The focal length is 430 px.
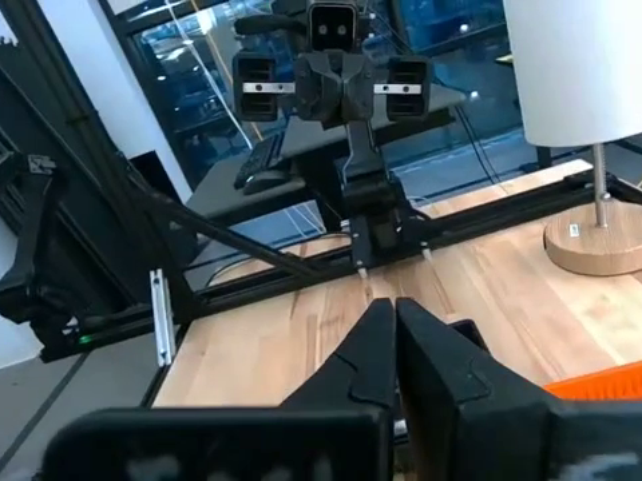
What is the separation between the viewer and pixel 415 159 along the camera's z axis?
3.554 meters

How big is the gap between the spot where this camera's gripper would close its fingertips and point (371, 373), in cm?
4.4

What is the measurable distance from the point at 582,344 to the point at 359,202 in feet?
1.193

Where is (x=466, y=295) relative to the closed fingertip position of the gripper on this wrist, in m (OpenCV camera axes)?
(0.175, 0.056, 0.456)

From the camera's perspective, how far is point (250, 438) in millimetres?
35

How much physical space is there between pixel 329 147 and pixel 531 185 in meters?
0.466

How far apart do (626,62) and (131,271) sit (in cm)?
309.5

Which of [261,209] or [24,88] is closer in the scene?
[261,209]

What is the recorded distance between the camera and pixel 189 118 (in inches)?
140.91

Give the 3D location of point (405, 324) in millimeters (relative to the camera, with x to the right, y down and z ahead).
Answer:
(17, 17, 86)

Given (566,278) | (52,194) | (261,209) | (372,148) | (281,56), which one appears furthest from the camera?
(261,209)

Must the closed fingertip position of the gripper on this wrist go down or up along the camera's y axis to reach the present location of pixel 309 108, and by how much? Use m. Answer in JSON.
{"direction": "up", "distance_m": 0.141}

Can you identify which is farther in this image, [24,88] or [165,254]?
[24,88]

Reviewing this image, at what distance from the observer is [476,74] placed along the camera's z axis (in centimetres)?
336.2

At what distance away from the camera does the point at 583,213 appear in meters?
0.583

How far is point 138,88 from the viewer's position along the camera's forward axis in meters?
3.445

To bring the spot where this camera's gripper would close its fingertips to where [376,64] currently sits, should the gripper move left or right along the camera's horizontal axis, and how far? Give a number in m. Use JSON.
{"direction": "right", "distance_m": 0.034}

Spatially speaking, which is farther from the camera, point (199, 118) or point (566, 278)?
point (199, 118)

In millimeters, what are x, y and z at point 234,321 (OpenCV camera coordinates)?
(-138, 131, 714)

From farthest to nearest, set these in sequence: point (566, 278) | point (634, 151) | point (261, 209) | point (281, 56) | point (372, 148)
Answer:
point (634, 151)
point (261, 209)
point (372, 148)
point (566, 278)
point (281, 56)

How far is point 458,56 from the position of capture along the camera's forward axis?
10.857ft

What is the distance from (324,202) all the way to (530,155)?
8.503ft

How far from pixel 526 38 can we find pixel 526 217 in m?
0.322

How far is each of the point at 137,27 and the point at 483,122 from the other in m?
2.800

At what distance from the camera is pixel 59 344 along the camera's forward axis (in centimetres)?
80.1

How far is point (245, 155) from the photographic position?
1.607 metres

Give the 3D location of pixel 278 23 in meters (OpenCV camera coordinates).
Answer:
(-0.040, -0.211, 0.422)
